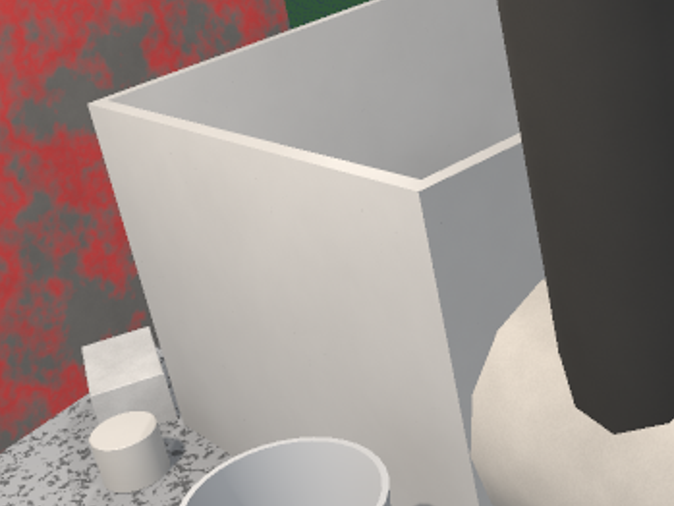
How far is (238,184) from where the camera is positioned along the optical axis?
0.565 meters

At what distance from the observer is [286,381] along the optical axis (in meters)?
0.611

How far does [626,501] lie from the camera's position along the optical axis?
33.8 centimetres

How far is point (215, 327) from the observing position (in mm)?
659

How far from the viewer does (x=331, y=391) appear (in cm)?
57.3

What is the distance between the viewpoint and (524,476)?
0.378 metres

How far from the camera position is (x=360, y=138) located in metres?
0.791

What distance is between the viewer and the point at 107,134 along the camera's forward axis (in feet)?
2.212
